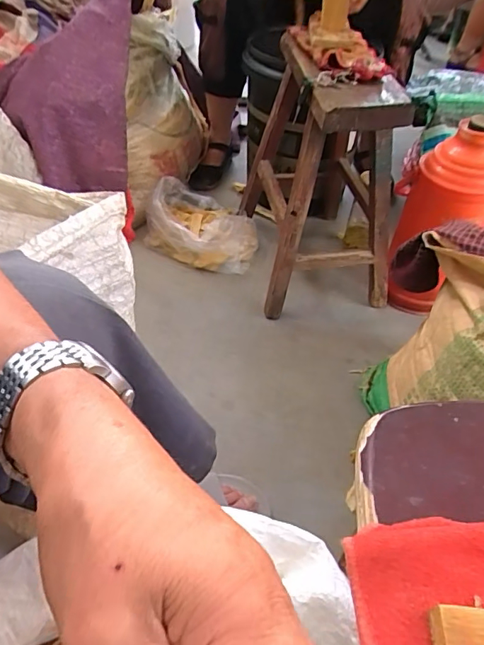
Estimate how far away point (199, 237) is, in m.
1.047
